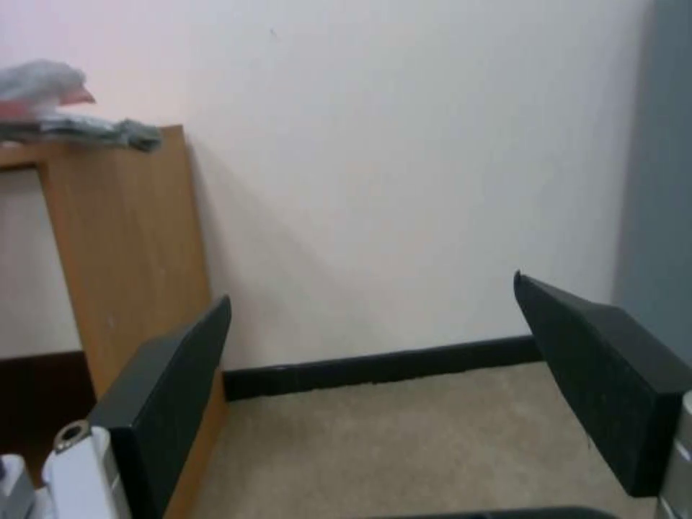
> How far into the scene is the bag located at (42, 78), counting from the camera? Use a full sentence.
Along the camera's viewing axis, the bag located at (42, 78) is 15.4 inches out.
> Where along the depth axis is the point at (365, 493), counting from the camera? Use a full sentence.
Looking through the camera, the point at (365, 493) is about 22.0 inches away.
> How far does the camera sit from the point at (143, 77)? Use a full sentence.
In this image, the depth of the point at (143, 77) is roughly 24.1 inches.
